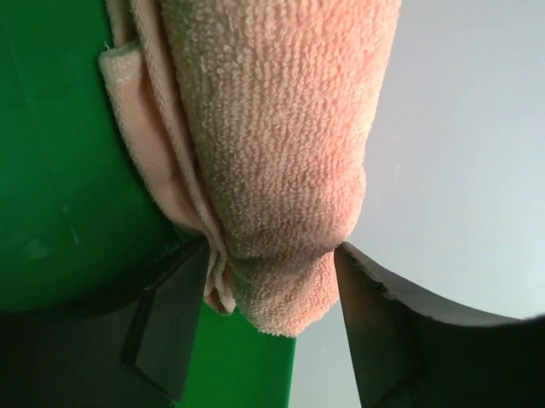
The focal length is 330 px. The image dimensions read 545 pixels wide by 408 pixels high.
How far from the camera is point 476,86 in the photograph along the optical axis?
0.17 m

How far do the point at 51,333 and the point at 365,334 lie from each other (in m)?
0.09

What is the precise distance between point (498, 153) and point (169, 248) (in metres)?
0.19

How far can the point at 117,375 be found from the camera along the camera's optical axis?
0.07 meters

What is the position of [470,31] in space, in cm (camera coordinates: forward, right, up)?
(16.0, 9.6, 8.6)

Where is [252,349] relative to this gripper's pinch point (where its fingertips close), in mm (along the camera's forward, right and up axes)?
(18, -9, -53)

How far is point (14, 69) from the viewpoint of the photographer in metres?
0.07

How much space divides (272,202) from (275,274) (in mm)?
35

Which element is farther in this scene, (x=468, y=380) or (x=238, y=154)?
(x=238, y=154)

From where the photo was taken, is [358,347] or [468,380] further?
[358,347]

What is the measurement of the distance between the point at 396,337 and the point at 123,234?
0.282 feet

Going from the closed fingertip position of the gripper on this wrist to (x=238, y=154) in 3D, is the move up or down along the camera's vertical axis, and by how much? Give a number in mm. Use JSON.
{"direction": "up", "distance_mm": 35}

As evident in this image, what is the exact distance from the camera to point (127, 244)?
11.0 cm

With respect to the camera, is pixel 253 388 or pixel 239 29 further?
pixel 253 388

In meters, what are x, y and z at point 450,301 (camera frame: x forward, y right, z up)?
(0.085, 0.045, -0.024)

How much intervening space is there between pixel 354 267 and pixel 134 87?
91 millimetres

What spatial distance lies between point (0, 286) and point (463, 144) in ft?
0.70

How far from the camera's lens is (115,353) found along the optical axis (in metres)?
0.07

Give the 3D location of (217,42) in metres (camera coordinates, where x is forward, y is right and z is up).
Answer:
(0.078, -0.013, 0.039)

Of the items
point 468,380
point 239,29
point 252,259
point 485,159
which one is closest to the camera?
point 468,380

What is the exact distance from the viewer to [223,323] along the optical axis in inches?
6.63

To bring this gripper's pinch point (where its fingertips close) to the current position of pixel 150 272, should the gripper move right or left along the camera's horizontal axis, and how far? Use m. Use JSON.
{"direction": "left", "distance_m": 0.036}

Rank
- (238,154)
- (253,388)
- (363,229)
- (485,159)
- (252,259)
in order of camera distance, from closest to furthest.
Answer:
(238,154)
(252,259)
(253,388)
(485,159)
(363,229)

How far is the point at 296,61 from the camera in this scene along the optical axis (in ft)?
0.27

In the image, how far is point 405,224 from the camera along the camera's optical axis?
22.5cm

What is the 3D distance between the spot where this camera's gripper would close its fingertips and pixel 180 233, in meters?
0.04

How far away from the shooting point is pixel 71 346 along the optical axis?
0.05 metres
